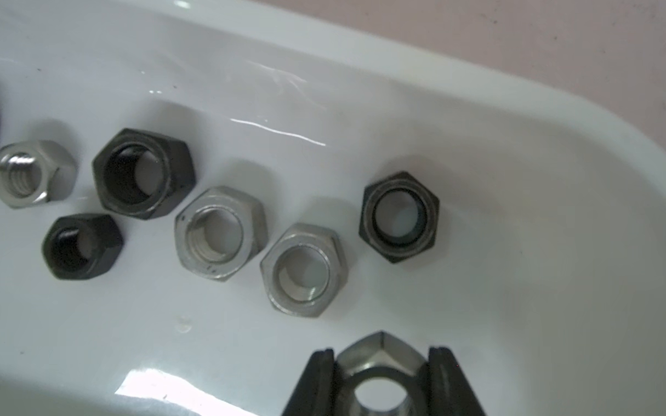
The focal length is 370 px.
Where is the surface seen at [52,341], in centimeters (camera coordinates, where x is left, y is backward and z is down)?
(8.9, -13.7, 3.9)

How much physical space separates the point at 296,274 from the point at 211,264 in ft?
0.084

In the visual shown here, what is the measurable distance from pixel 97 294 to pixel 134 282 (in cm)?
1.2

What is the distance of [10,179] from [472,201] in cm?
14.5

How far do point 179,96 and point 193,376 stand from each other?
0.086m

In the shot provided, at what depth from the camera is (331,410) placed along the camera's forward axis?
0.287 feet

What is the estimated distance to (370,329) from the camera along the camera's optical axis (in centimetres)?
12.8

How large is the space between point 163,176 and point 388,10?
0.283ft

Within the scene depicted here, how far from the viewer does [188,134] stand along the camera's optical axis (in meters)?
0.125

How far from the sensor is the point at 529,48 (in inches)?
4.49

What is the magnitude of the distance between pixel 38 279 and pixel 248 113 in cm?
8.5

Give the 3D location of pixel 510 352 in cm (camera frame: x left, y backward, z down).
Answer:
(-6.1, -12.4, 4.5)

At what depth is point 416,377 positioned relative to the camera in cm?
8.9

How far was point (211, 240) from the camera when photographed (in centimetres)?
12.2

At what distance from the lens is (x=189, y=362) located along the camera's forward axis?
0.441 ft

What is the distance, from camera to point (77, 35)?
0.126 metres

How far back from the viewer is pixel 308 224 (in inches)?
4.91

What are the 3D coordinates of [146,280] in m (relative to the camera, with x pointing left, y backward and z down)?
(0.060, -0.133, 0.021)
